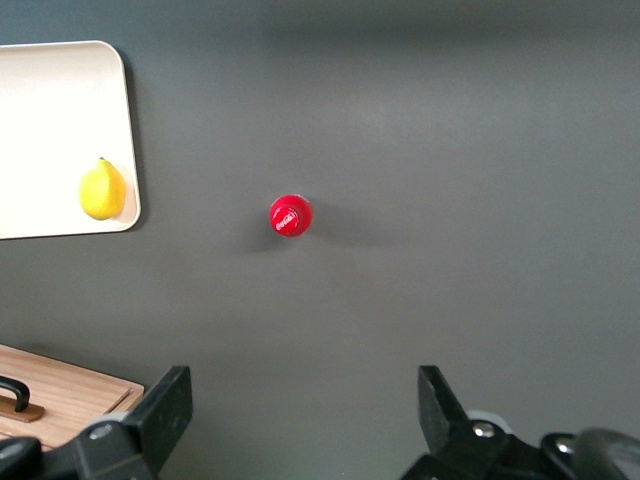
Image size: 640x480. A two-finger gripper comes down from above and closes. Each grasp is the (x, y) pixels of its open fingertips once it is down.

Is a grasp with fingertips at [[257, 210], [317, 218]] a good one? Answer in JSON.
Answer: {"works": true}

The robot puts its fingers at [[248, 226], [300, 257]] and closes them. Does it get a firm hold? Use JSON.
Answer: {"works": false, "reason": "slips"}

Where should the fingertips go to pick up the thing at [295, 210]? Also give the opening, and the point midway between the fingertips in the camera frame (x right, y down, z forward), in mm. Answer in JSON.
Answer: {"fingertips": [[263, 201], [315, 231]], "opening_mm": 70, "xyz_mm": [-41, -28, 449]}

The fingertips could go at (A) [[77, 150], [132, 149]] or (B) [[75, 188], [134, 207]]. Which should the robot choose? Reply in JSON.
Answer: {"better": "B", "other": "misses"}

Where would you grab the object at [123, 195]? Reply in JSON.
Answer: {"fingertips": [[76, 187], [136, 190]]}

